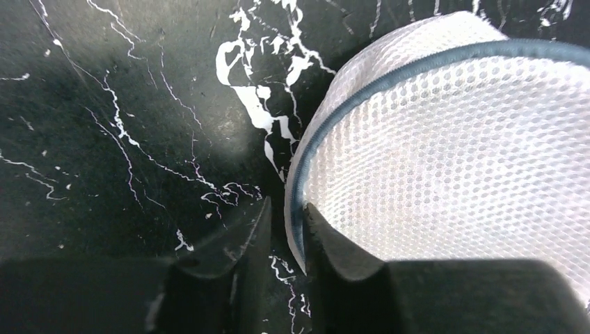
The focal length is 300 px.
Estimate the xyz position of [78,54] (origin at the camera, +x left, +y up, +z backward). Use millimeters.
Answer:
(84, 46, -118)

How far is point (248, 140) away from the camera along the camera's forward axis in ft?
0.536

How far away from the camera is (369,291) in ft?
0.142

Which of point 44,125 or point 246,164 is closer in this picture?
point 44,125

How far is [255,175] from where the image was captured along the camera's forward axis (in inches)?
6.77

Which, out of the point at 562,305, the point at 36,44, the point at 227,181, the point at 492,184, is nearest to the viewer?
the point at 562,305

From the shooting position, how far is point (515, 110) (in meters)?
0.113

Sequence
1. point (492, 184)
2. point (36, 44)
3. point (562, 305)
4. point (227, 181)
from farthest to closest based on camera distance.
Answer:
point (227, 181) → point (492, 184) → point (36, 44) → point (562, 305)

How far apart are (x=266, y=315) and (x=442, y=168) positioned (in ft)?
0.503

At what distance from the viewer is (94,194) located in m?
0.136

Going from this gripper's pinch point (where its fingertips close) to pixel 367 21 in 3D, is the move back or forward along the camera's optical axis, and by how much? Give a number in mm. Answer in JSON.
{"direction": "forward", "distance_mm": 27}

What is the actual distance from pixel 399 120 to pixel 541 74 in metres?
0.049

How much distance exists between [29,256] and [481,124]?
0.658 ft

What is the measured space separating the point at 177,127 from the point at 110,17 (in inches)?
2.01

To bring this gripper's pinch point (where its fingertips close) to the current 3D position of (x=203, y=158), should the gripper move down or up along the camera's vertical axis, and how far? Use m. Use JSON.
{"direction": "up", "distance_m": 0.024}

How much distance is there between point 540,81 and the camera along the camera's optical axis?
10.5 cm

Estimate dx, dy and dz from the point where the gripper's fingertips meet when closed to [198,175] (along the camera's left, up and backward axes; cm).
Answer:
(4.5, 1.6, -0.7)

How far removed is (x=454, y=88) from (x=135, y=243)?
0.528 feet

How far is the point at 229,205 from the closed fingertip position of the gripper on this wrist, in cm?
3.8

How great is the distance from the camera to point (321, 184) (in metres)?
0.144

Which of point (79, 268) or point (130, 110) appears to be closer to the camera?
point (79, 268)

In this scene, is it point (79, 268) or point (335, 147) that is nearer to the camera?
point (79, 268)

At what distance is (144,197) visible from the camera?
0.147 meters

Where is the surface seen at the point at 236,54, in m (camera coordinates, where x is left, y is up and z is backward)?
(0.026, 0.056, -0.147)

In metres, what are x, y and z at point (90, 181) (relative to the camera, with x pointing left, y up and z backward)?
(0.090, -0.005, -0.134)

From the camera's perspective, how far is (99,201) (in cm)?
13.8
